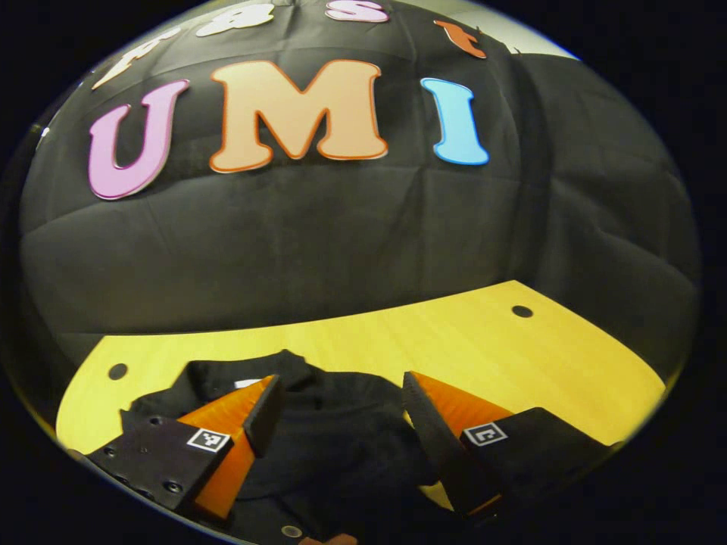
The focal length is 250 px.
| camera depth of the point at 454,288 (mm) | 616 |
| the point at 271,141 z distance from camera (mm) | 338 |
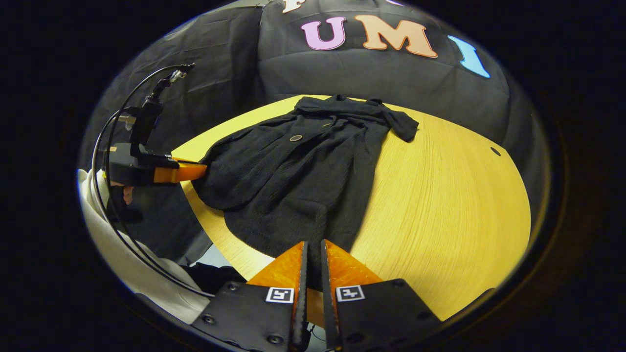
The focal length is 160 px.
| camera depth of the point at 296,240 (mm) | 162 |
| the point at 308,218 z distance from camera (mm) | 179 |
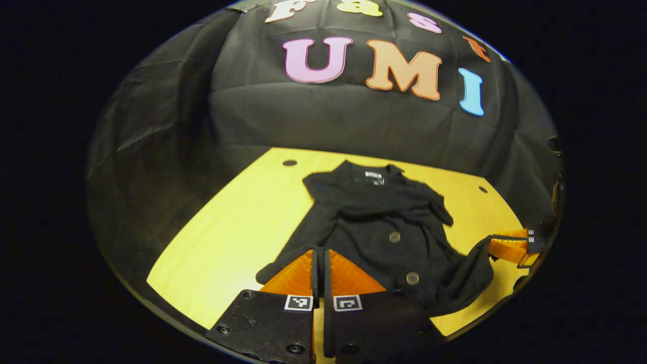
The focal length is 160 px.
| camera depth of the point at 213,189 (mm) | 701 |
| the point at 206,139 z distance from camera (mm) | 633 |
